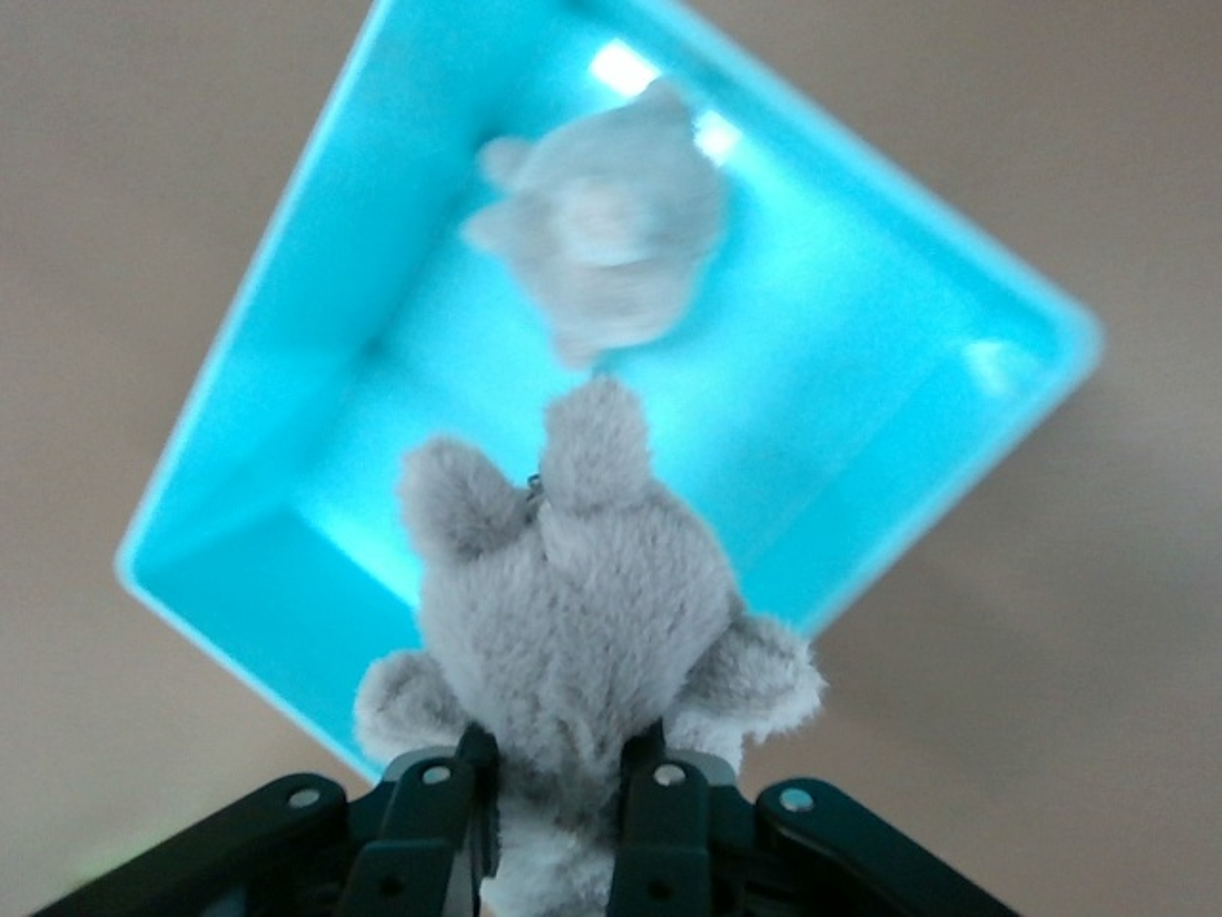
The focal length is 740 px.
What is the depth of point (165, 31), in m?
0.355
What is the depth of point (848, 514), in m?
0.294
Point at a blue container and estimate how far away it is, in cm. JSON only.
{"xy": [863, 354], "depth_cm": 32.5}
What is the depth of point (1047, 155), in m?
0.288
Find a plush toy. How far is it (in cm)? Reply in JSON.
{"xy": [604, 228], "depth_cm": 23.7}
